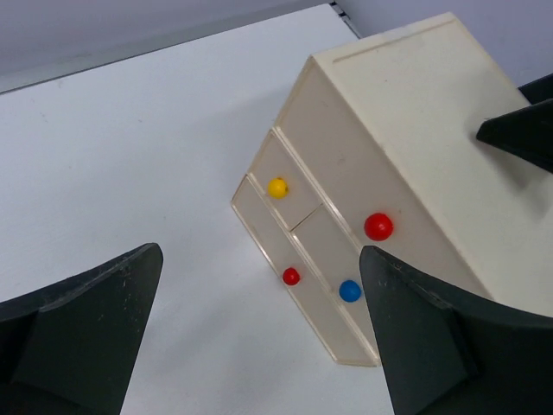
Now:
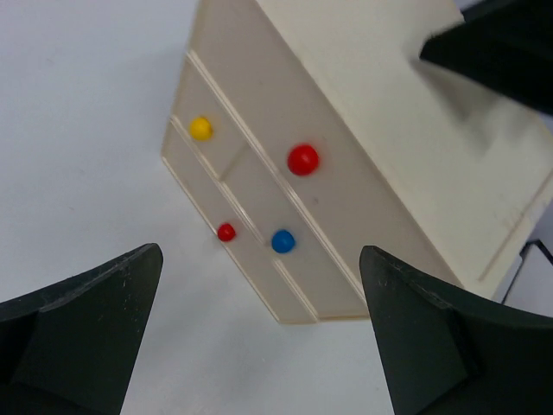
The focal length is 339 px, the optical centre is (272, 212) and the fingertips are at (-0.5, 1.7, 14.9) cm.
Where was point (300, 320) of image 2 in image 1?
[359, 362]
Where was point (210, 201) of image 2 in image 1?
[275, 245]
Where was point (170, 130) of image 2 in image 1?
[244, 184]
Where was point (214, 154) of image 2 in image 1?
[287, 210]
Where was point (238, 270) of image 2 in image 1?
[298, 310]
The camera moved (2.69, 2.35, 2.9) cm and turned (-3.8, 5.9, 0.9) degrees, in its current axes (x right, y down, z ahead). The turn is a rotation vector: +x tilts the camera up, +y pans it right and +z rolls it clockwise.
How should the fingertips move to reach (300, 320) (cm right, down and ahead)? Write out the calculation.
In image 1: (359, 362)
Lens distortion: small
With the camera's turn undone = (359, 362) rotated by (3.8, -5.9, -0.9) degrees = (323, 332)
Shift in x = 323 - 300 = 23 px
Pixels from centre = 323 - 272 = 51 px
Depth = (focal length * move right - pixels from centre * move ahead) / shift = (339 * 2.69 - 51 * 2.9) / 23 = (911.91 - 147.9) / 23 = 764.01 / 23 = 33.2 cm
Right of the camera = (x - centre x) * depth / focal length = (300 - 272) * 33.2 / 339 = 2.7 cm
Down from the camera = (y - centre y) * depth / focal length = (320 - 212) * 33.2 / 339 = 10.6 cm
From the fingertips = (right, down, depth) - fingertips = (2.7, 10.6, 33.2) - (-0.5, 1.7, 14.9) = (3.2, 8.9, 18.3) cm
Between the fingers? no
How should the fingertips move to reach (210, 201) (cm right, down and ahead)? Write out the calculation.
In image 1: (275, 245)
Lens distortion: small
With the camera's turn undone = (275, 245) rotated by (3.8, -5.9, -0.9) degrees = (240, 223)
Shift in x = 240 - 210 = 30 px
Pixels from centre = 240 - 272 = -32 px
Depth = (focal length * move right - pixels from centre * move ahead) / shift = (339 * 2.69 - (-32) * 2.9) / 30 = (911.91 - (-92.8)) / 30 = 1004.71 / 30 = 33.5 cm
Right of the camera: about -6.2 cm
Down from the camera: about -1.2 cm
From the fingertips = (right, down, depth) - fingertips = (-6.2, -1.2, 33.5) - (-0.5, 1.7, 14.9) = (-5.7, -2.9, 18.6) cm
Between the fingers? no
